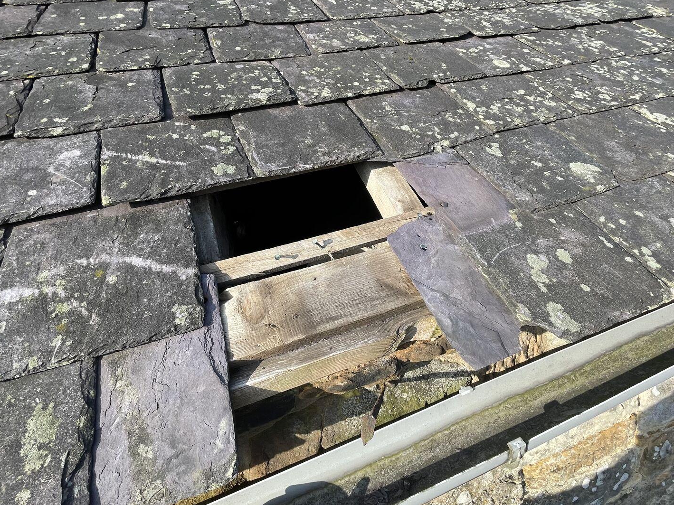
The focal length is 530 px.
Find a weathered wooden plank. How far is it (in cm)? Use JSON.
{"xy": [304, 251], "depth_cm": 90.8}
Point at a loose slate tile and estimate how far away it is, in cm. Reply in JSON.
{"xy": [164, 421], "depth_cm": 70.1}
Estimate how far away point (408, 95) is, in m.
1.233
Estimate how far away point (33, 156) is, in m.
0.974
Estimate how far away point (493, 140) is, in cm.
113.2
